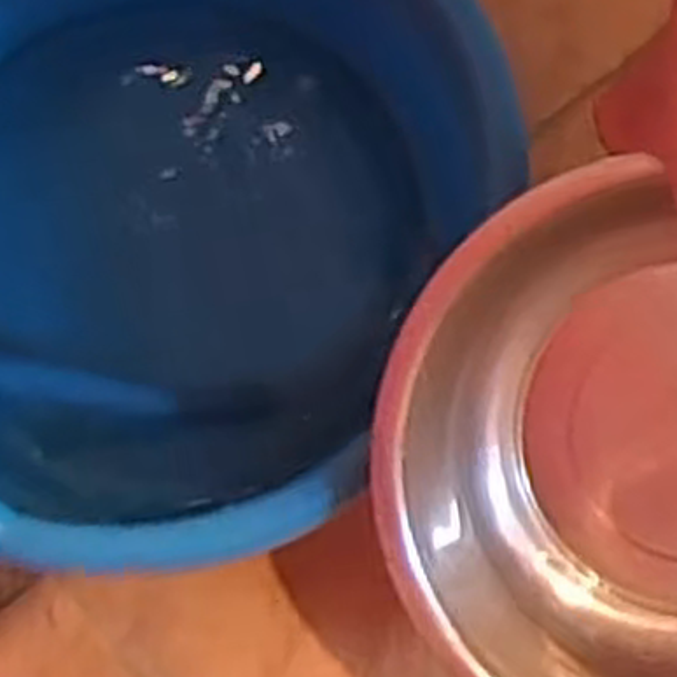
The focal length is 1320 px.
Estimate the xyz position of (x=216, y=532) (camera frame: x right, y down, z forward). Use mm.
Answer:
(-56, 90, 628)

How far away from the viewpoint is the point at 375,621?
79.3 cm

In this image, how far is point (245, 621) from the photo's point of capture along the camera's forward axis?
80.4 centimetres

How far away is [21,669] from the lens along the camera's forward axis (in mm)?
779

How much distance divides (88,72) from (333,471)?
1.195ft

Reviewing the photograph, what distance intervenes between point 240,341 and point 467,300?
0.946ft

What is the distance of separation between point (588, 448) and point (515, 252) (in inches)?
5.12

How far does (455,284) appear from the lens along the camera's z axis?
57.6cm

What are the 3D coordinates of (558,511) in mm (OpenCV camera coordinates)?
(110, 86, 659)

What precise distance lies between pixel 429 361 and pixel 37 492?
10.21 inches

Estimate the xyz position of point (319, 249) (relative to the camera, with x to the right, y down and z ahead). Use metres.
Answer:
(-0.012, -0.058, 0.853)

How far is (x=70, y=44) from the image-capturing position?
853 millimetres

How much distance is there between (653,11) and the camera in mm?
892

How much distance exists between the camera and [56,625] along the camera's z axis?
0.80 metres

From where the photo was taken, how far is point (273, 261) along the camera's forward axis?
33.52 inches

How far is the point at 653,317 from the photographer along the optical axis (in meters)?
0.64

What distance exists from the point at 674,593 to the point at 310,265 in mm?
323

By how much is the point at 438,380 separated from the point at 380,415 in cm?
3.5
